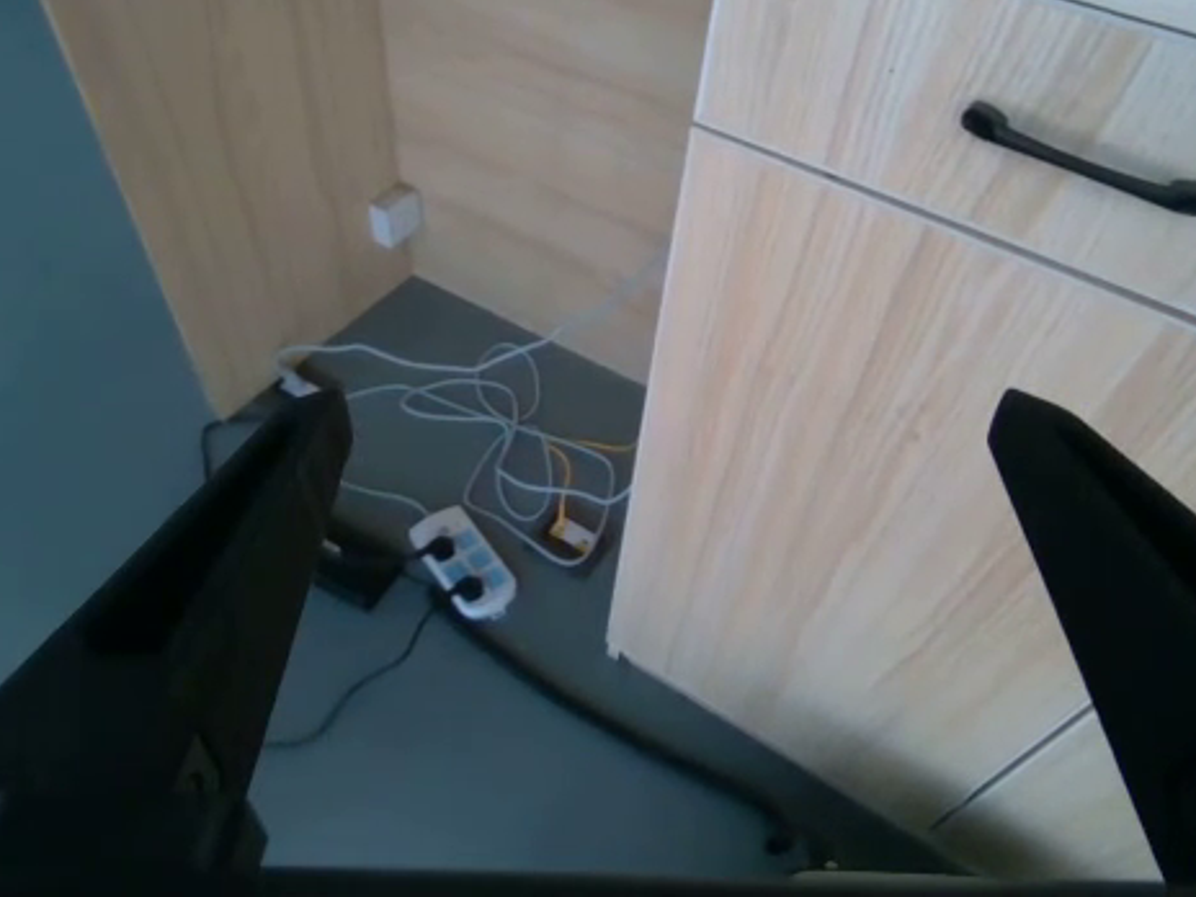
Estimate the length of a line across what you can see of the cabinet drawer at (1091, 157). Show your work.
Actual size ≈ 12.2 cm
Endpoints: (1056, 258), (1137, 27)
Size in the image = √((1137 − 1056)² + (258 − 27)²) = 245 px
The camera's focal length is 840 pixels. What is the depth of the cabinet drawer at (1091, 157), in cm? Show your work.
Distance from the camera = focal length × actual size / size in the image = 840 × 12.2 / 245 = 41.8 cm
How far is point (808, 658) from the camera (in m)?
0.853
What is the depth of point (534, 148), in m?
1.113
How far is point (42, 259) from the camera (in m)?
1.485
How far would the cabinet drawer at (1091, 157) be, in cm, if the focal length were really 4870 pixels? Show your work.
Distance from the camera = focal length × actual size / size in the image = 4870 × 12.2 / 245 = 242.5 cm
